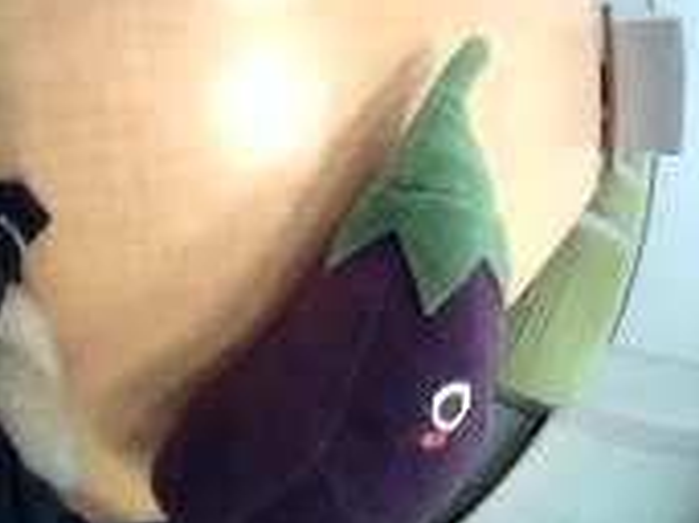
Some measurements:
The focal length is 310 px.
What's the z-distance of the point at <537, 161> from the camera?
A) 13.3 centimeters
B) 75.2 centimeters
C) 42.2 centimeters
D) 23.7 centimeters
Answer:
D
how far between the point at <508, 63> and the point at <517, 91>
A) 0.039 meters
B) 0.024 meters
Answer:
B
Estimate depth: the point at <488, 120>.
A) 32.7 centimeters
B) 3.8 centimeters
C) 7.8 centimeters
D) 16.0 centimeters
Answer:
D
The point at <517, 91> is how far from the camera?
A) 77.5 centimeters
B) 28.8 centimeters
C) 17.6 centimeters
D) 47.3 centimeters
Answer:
C
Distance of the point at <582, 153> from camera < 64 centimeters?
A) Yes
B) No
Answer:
A
